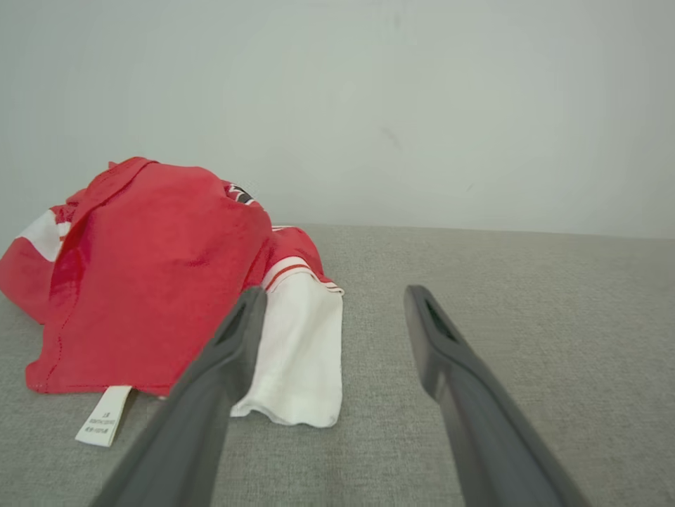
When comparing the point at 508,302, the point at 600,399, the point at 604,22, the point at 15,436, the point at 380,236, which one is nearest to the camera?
the point at 15,436

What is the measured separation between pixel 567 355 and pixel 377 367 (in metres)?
0.129

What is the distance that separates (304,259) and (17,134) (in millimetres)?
596

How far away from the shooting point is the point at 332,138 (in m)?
0.558

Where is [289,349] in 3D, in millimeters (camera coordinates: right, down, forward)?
(-28, 56, 201)

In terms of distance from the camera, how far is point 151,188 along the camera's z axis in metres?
0.233

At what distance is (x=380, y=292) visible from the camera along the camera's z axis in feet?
0.933

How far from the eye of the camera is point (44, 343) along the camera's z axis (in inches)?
8.01

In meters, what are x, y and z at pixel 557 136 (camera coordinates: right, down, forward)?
(0.371, -0.198, 0.582)

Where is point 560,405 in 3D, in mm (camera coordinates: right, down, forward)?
(129, 88, 201)

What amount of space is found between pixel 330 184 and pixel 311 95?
0.484 ft

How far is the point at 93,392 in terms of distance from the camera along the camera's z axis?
19.7 cm

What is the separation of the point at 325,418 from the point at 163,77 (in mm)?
531

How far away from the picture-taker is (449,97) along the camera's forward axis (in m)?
0.538

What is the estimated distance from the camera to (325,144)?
0.563 meters

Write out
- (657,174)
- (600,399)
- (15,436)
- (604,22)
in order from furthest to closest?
(657,174), (604,22), (600,399), (15,436)

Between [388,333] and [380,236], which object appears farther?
[380,236]

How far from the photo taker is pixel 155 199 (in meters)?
0.225

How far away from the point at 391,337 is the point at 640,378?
0.160 m

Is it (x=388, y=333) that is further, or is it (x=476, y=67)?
(x=476, y=67)

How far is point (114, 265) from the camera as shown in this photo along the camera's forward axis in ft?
0.672

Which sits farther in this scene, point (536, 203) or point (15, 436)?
point (536, 203)

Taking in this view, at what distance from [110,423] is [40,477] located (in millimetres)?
36
